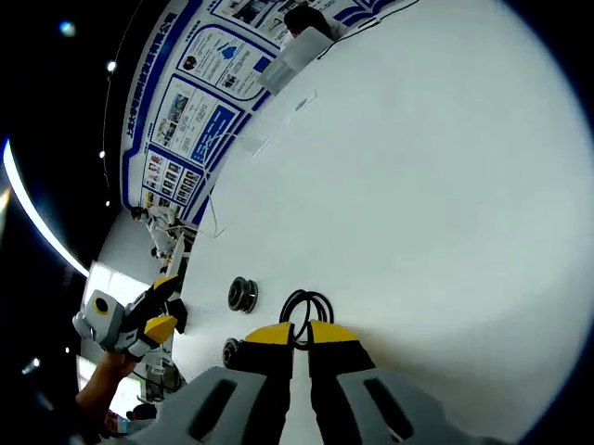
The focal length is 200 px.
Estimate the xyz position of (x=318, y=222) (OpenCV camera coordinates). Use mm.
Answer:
(16, -7, 175)

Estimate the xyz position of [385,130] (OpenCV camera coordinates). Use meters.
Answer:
(0.078, -0.091, 0.151)

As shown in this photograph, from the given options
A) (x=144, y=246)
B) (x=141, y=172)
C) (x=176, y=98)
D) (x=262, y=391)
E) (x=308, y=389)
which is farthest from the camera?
(x=144, y=246)

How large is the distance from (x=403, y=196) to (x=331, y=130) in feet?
0.51

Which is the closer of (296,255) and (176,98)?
(296,255)

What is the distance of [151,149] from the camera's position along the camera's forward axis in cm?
216.7

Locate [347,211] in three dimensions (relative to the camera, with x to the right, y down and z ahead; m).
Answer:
(0.037, -0.014, 0.151)

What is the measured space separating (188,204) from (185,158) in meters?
1.14

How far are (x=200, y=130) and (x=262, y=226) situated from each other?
2538 mm

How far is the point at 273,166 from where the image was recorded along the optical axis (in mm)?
340

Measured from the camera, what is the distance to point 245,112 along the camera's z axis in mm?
1943

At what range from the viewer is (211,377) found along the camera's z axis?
4.5 centimetres

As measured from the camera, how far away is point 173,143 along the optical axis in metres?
2.16

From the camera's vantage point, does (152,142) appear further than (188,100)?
Yes

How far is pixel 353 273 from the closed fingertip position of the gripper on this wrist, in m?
0.04

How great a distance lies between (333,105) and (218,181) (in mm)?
793

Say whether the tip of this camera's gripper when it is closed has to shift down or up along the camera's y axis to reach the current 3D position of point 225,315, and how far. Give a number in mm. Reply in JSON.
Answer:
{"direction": "down", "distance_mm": 62}

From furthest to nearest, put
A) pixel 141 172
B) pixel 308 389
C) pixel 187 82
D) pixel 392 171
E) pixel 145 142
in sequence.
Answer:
pixel 141 172
pixel 145 142
pixel 187 82
pixel 392 171
pixel 308 389

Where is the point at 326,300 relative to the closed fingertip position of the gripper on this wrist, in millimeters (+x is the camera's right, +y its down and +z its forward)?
(14, -12, 4)

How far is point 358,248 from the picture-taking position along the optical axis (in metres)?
0.13

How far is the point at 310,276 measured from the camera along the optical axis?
155mm

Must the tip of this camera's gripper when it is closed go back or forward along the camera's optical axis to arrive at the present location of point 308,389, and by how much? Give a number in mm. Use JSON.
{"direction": "back", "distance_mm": 22}

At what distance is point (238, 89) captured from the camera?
1.68m

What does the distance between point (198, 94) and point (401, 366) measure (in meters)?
2.58

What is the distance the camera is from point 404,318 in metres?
0.09

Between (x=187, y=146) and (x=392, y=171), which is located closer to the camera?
(x=392, y=171)

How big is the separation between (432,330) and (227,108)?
2.50 metres
